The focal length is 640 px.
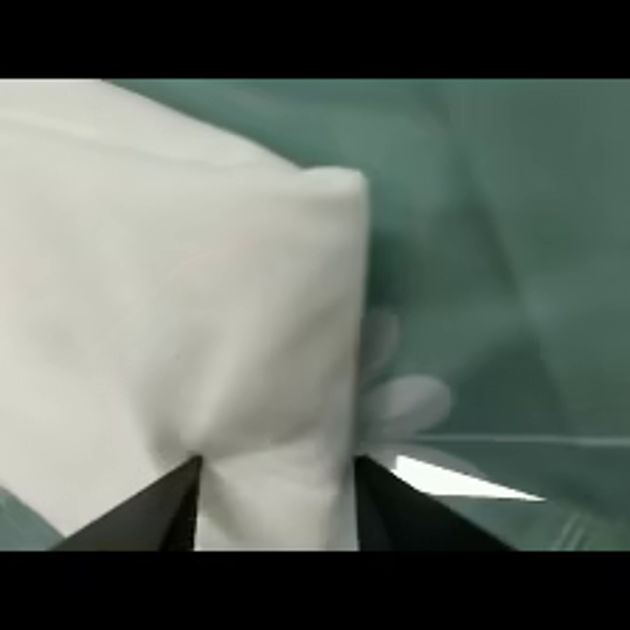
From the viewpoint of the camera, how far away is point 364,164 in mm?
138

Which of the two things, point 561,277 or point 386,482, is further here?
point 386,482

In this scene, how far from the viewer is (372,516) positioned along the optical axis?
0.17m

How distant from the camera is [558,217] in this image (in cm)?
11.6

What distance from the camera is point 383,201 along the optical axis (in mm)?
139

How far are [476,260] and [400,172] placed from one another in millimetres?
24

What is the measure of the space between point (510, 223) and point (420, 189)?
0.02 m

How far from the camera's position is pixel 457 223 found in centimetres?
13.0

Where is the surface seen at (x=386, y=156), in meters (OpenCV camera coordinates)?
(0.023, -0.040, 0.133)

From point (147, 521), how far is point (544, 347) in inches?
3.65

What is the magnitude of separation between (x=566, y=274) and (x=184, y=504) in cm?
10.4

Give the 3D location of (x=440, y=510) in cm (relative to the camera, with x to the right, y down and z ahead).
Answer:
(3.9, 3.8, 15.2)

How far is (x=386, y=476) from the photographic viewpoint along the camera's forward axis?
0.18 metres

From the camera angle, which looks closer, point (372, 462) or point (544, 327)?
point (544, 327)

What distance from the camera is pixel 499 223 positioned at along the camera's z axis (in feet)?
0.41

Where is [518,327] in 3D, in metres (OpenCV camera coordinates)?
(0.050, -0.005, 0.132)

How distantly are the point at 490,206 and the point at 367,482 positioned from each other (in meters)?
0.09

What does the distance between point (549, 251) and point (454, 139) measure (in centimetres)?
2.8

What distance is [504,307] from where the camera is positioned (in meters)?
0.13

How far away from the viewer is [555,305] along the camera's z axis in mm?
125
